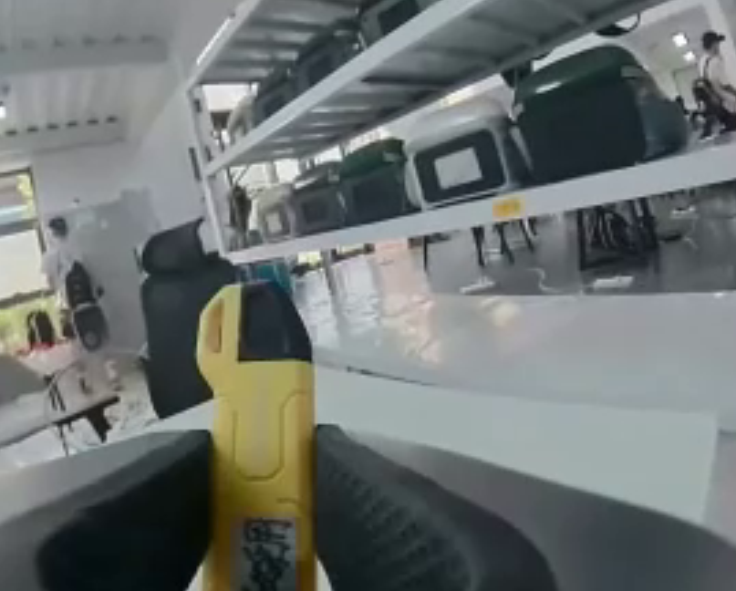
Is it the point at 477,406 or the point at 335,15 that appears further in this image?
the point at 335,15

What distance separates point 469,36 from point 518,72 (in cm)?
40.6

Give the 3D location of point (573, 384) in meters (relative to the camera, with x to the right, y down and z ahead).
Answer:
(0.458, 0.201, 0.930)

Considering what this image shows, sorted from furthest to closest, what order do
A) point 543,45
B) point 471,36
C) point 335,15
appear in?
point 335,15
point 543,45
point 471,36

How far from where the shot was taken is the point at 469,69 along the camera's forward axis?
1.379 meters

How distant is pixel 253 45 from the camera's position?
159.2 centimetres

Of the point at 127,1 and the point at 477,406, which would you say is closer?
the point at 477,406

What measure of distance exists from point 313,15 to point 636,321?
161.6cm

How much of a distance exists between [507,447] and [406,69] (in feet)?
3.624

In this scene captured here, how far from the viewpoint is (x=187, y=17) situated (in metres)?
2.725

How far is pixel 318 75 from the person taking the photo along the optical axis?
1316 mm

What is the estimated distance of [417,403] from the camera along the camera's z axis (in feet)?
2.318

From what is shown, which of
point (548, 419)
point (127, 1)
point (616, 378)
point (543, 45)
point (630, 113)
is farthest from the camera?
point (127, 1)

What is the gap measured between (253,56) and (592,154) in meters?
1.564

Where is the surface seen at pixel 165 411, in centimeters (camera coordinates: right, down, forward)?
(-73.4, 46.0, 142.4)

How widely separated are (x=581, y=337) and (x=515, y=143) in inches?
22.32

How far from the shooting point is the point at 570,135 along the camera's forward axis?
86.4cm

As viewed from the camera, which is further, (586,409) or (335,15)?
(335,15)

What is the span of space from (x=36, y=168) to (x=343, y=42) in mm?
4793

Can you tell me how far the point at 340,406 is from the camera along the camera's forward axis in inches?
29.37

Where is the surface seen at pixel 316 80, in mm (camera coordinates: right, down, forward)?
(-157, -757, 1341)

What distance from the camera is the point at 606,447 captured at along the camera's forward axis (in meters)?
0.489

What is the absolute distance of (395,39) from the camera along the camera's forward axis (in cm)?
91.4
